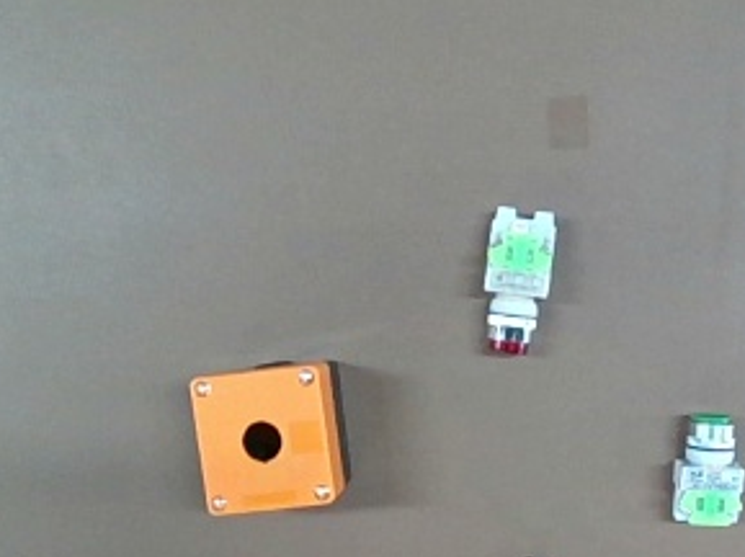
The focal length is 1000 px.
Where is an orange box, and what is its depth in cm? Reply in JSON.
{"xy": [269, 426], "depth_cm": 54.7}
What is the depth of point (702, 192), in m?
0.586
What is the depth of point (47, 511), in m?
0.613
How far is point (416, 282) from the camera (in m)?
0.594
